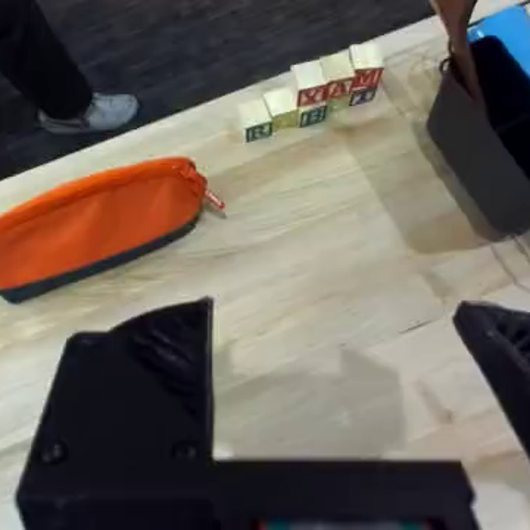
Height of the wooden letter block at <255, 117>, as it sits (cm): 2.9
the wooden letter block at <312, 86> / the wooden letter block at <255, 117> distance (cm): 6.6
